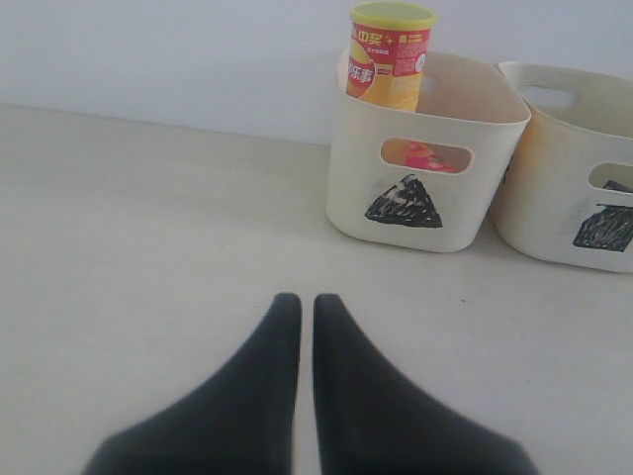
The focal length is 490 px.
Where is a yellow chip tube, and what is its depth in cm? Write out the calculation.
Position in the image: (387, 59)
Opposite edges: (350, 46), (425, 61)
Apparent size = sqrt((425 - 350)^2 + (61 - 46)^2) = 76 px
Actual size ≈ 6.4 cm
Distance from the camera = focal length * actual size / apparent size = 490 * 6.4 / 76 = 41.3 cm
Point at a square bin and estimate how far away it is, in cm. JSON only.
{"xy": [543, 188], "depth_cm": 46.1}
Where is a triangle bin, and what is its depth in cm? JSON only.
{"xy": [351, 168], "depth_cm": 44.7}
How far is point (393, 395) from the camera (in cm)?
6.9
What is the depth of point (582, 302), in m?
0.451
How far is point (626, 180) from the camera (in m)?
0.546
